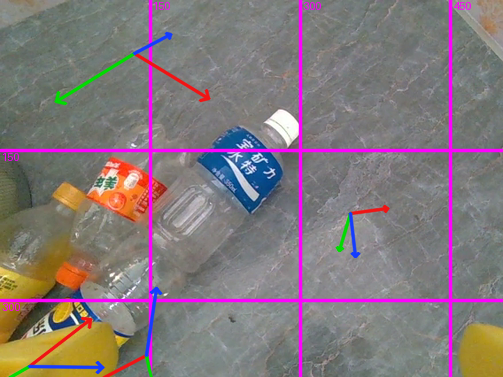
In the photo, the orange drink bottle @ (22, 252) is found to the left of the gripper.
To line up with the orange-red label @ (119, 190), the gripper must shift left.
